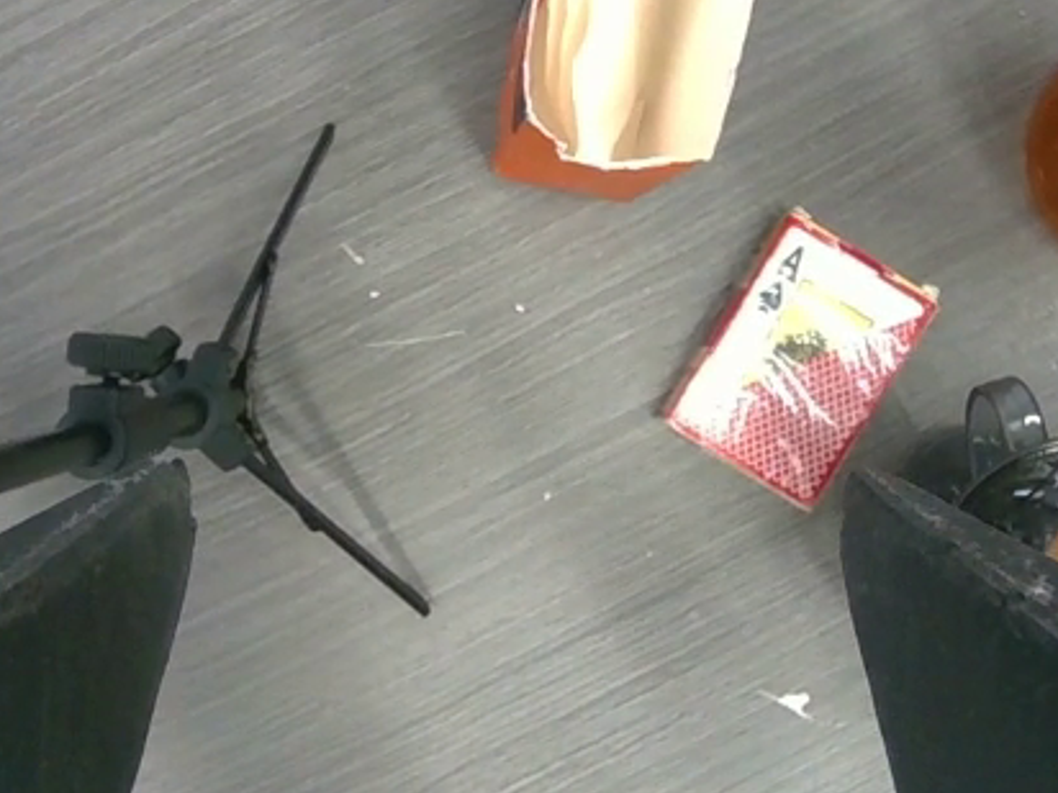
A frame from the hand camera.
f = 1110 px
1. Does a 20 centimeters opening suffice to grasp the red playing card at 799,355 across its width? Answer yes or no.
yes
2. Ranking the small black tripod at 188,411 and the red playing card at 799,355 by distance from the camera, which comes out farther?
the red playing card
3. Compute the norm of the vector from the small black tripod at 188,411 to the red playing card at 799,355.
21.7 centimeters
